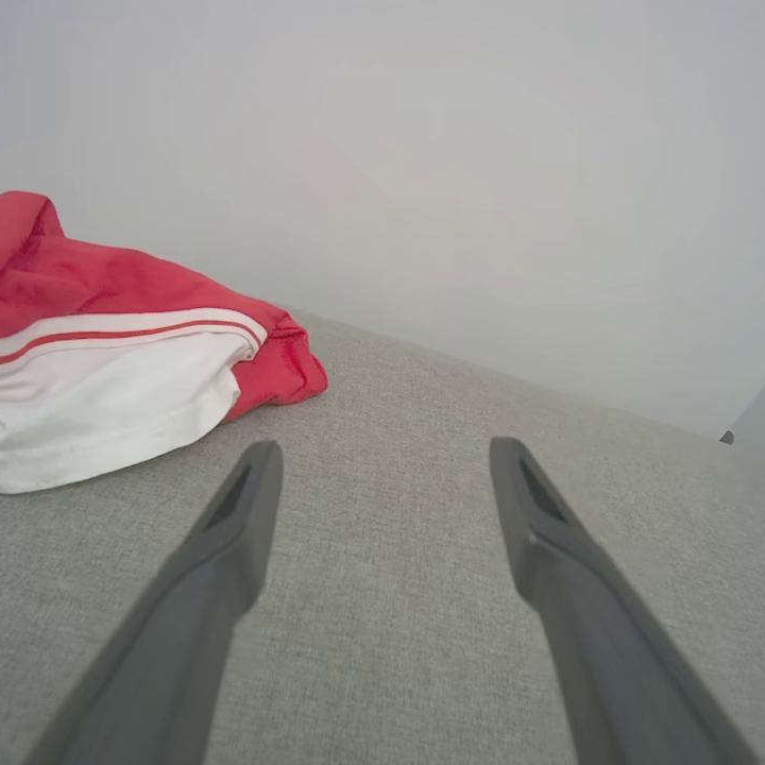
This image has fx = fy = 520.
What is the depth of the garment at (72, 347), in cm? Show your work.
Actual size ≈ 13.4 cm
Opposite edges: (3, 493), (120, 249)
Apparent size = √((120 - 3)² + (493 - 249)²) = 271 px
Distance from the camera = focal length × actual size / apparent size = 520 × 13.4 / 271 = 25.7 cm
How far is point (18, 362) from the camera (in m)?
0.233
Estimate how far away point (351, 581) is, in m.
0.231
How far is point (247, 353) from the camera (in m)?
0.296
